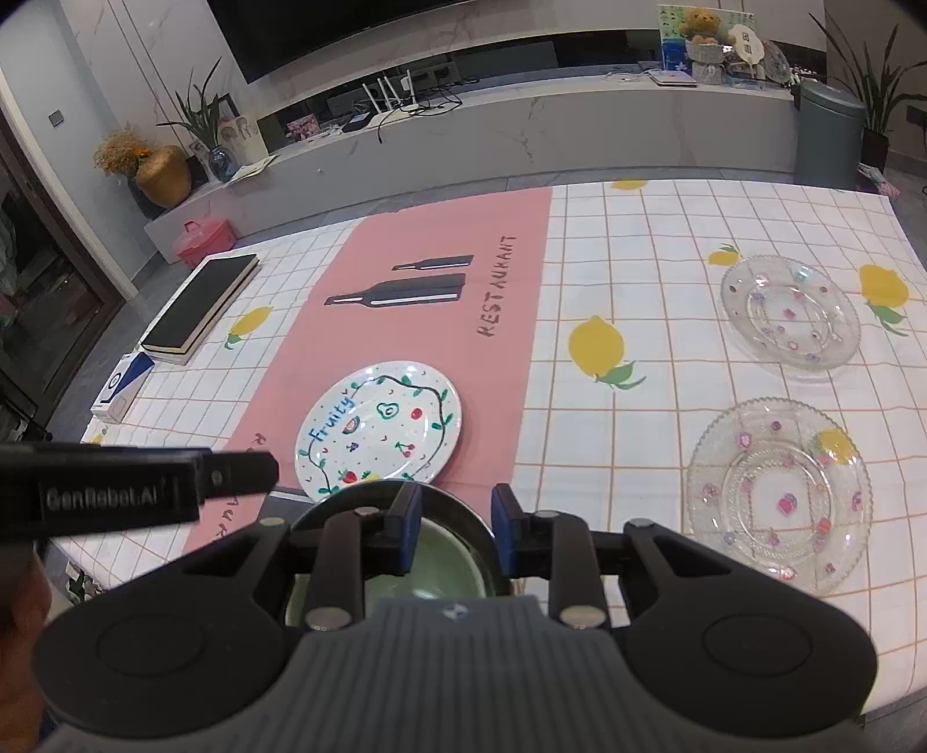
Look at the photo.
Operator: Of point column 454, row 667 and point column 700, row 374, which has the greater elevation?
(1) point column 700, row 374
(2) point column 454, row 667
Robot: (2)
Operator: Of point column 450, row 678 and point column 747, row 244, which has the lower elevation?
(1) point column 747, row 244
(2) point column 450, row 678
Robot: (1)
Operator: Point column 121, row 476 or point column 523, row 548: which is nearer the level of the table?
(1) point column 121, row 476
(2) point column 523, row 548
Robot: (2)
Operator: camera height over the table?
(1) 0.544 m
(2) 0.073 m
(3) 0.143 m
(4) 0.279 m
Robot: (4)
